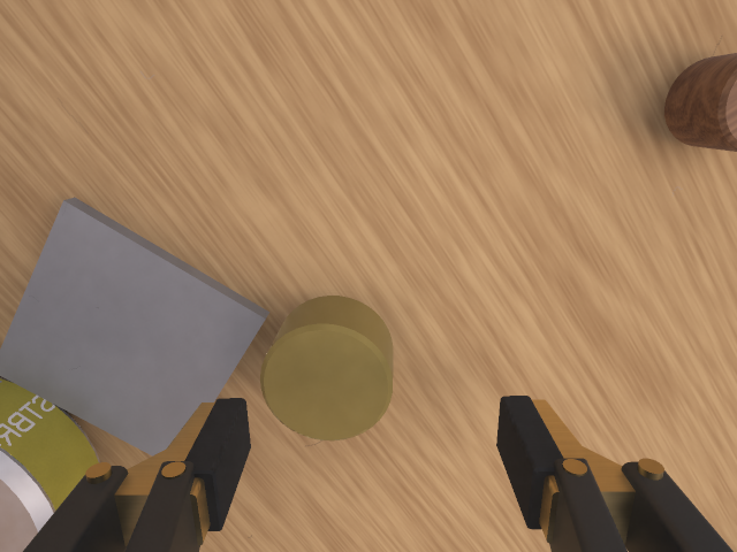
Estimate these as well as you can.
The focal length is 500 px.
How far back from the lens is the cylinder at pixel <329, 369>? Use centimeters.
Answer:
14.9
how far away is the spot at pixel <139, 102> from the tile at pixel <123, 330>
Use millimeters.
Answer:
75
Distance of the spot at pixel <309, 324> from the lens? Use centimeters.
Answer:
14.6
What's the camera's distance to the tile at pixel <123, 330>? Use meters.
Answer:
0.171
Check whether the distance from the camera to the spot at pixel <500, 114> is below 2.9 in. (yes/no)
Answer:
No.
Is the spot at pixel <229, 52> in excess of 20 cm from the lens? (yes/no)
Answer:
No.
